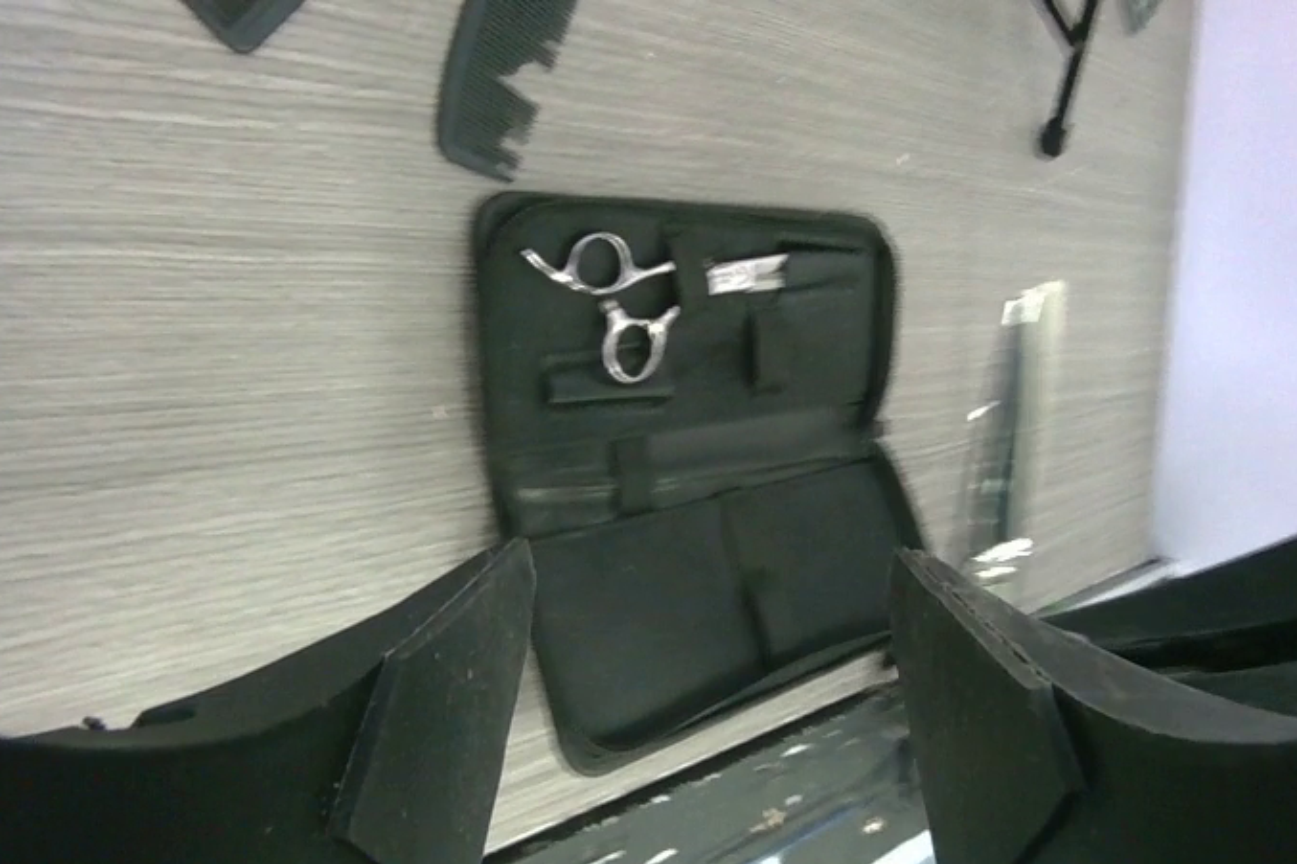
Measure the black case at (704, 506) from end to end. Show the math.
Actual span ≈ 20.6 cm
Opposite edges: (676, 203), (723, 710)
Span in the image = sqrt((723 - 676)^2 + (710 - 203)^2) = 509 px
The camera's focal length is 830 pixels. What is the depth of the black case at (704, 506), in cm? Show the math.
Distance = focal length * actual span / span in the image = 830 * 20.6 / 509 = 33.6 cm
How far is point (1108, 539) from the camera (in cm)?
66.6
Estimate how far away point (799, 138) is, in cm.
38.2
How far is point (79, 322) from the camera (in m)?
0.218
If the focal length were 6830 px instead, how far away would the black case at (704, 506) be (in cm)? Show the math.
Distance = focal length * actual span / span in the image = 6830 * 20.6 / 509 = 276.4 cm
